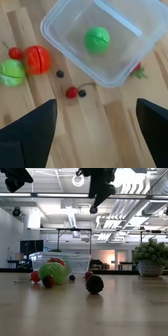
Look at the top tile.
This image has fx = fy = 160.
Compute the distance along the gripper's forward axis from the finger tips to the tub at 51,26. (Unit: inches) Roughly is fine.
about 10 inches
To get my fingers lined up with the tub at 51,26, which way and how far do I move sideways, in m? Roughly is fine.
left 0.08 metres
